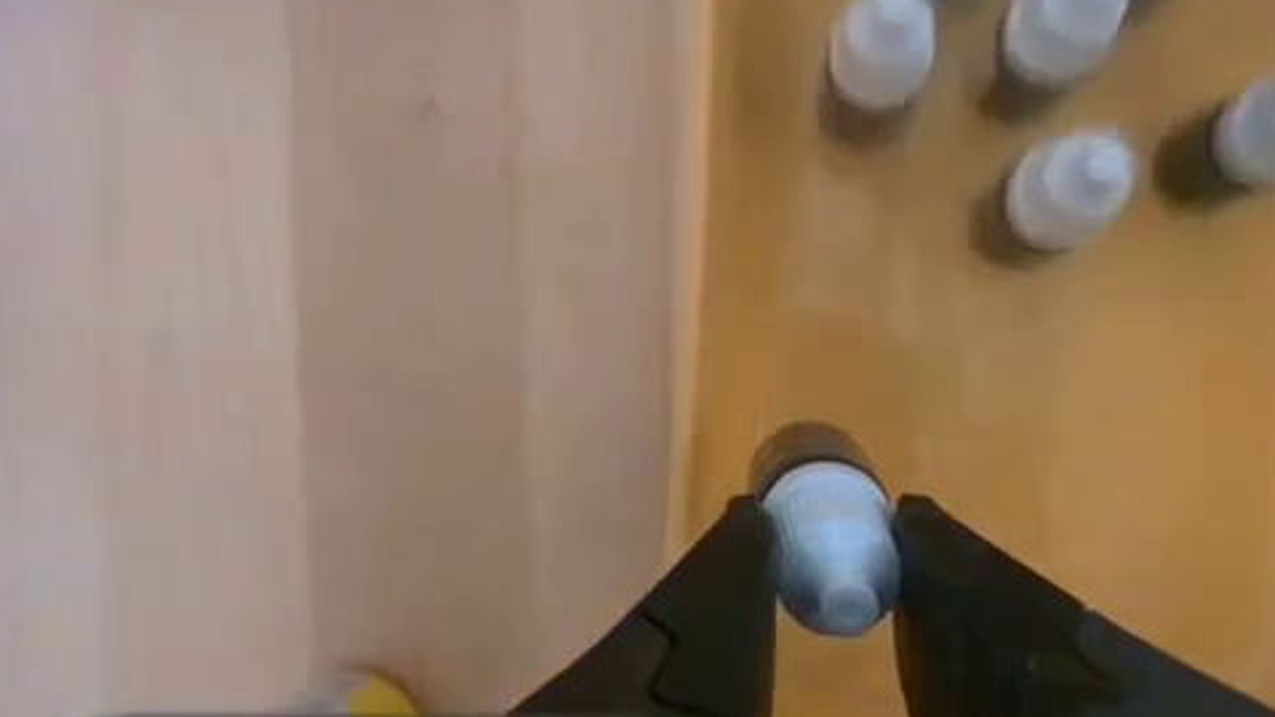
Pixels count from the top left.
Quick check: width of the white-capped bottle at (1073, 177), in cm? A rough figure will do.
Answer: around 2 centimetres
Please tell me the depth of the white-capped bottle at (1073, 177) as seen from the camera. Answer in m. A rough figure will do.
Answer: around 0.14 metres
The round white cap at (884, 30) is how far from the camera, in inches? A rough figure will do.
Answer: around 5 inches
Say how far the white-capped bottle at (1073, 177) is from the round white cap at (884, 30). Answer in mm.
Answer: around 38 millimetres
